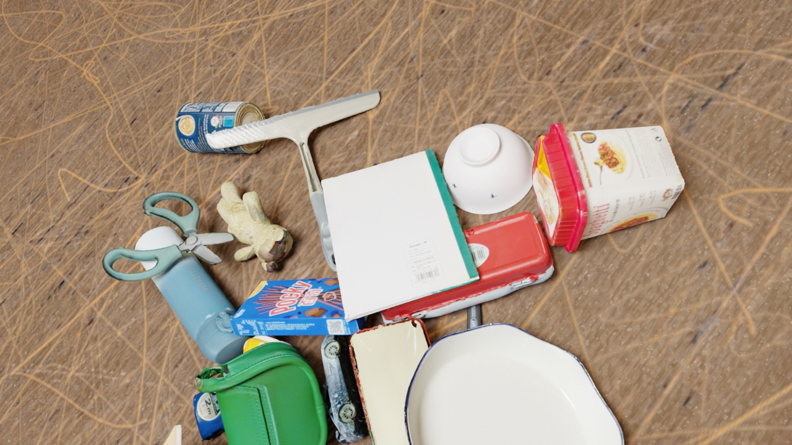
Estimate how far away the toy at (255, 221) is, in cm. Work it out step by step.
Endpoints: (220, 191), (281, 265)
Physical span: about 12.8 cm
Span in pixels = sqrt((281 - 220)^2 + (265 - 191)^2) = 96 px
Focal length: about 570 px
Distance from the camera = focal length * physical span / span in pixels = 570 * 12.8 / 96 = 76.0 cm
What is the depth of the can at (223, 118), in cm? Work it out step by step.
Endpoints: (175, 118), (264, 118)
Physical span: about 13.1 cm
Span in pixels = 264 - 175 = 89 px
Distance from the camera = focal length * physical span / span in pixels = 570 * 13.1 / 89 = 83.9 cm
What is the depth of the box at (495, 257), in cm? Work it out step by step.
Endpoints: (381, 311), (552, 258)
Physical span: about 20.1 cm
Span in pixels = sqrt((552 - 381)^2 + (311 - 258)^2) = 179 px
Distance from the camera = focal length * physical span / span in pixels = 570 * 20.1 / 179 = 64.0 cm
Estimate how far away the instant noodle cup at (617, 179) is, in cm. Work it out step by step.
Endpoints: (533, 184), (685, 184)
Physical span: about 15.9 cm
Span in pixels = 685 - 533 = 152 px
Distance from the camera = focal length * physical span / span in pixels = 570 * 15.9 / 152 = 59.6 cm
